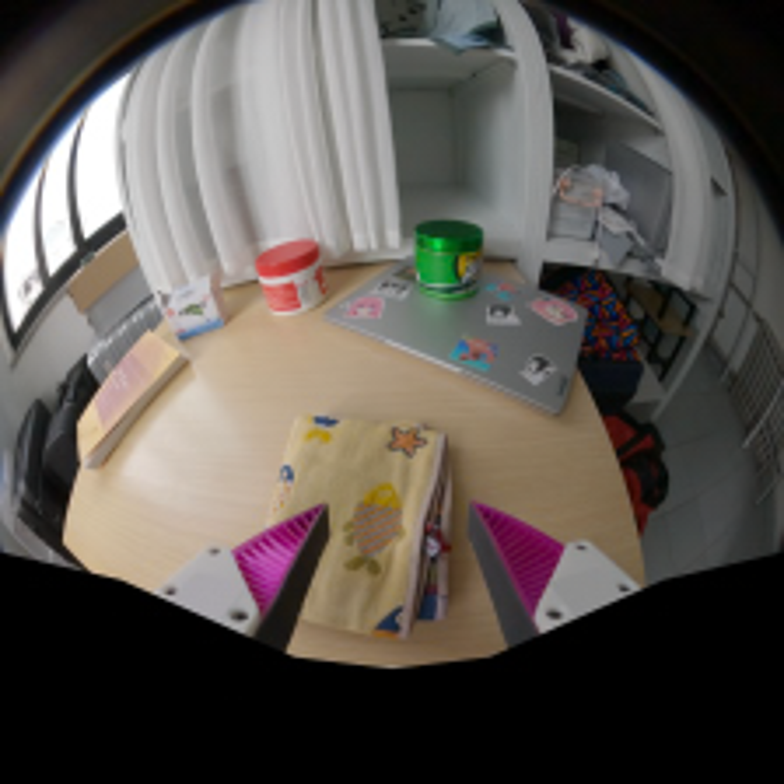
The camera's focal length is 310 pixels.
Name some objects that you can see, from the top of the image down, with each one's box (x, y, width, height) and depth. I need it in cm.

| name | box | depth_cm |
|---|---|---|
| green jar | [416, 220, 67, 81] | 34.1 |
| white jar with red lid | [256, 242, 70, 73] | 38.1 |
| gray laptop | [326, 259, 262, 154] | 32.6 |
| small white box | [158, 273, 70, 67] | 40.0 |
| red bag | [602, 413, 66, 123] | 83.6 |
| yellow folded cloth | [266, 416, 186, 221] | 21.7 |

